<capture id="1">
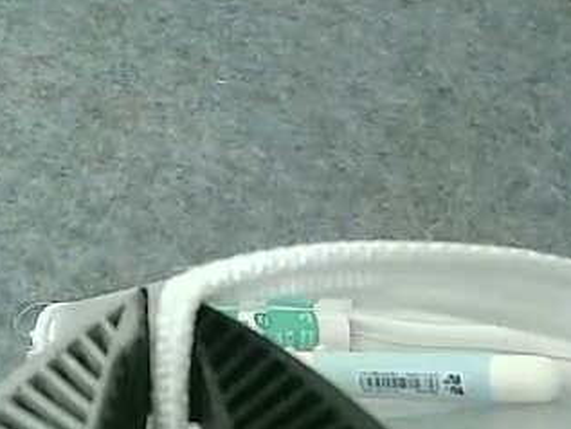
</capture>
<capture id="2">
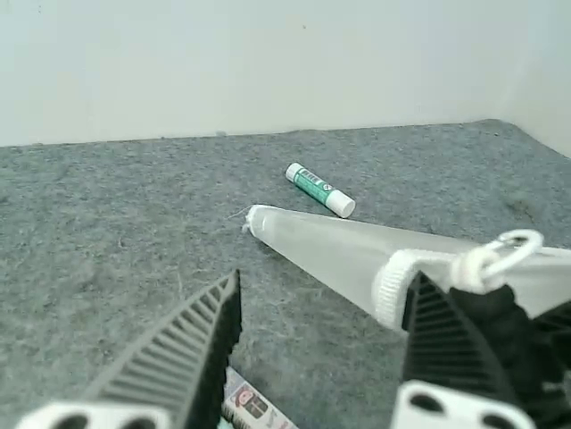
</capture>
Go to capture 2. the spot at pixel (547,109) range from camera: 55.4 centimeters
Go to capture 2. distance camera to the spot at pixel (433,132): 51.4 centimeters
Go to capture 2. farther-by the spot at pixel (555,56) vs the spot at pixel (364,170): 10.5 centimeters
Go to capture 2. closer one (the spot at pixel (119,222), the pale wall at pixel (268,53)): the spot at pixel (119,222)
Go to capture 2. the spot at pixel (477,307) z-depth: 10.5 centimeters
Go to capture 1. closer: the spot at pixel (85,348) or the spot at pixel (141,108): the spot at pixel (85,348)
